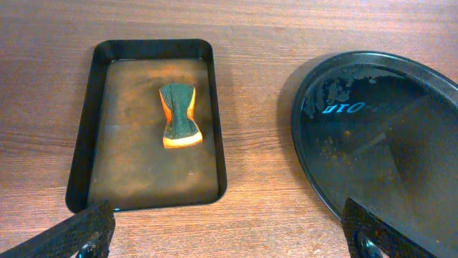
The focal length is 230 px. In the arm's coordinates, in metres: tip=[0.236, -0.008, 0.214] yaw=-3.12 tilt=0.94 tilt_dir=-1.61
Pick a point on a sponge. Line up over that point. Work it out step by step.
Sponge: at (182, 132)
Where the gripper would land: (212, 237)
Gap right in the picture ~ -0.047 m
Gap up in the picture ~ 0.130 m
Picture right, in the arm's axes = (cos(yaw), sin(yaw)) = (cos(-3.12), sin(-3.12)) = (-1.000, -0.022)
Picture up, in the arm's axes = (-sin(yaw), cos(yaw)) = (0.022, -1.000)
Move = gap right * picture right + gap up * picture up = -0.047 * (-1.000, -0.022) + 0.130 * (0.022, -1.000) = (0.050, -0.129) m
New position = tip + move = (0.236, -0.008) + (0.050, -0.129) = (0.286, -0.137) m
Length of the move = sqrt(0.050**2 + (-0.129)**2) = 0.138 m
Lined up to begin with (within 0.02 m)? 0.138 >= 0.02, so no
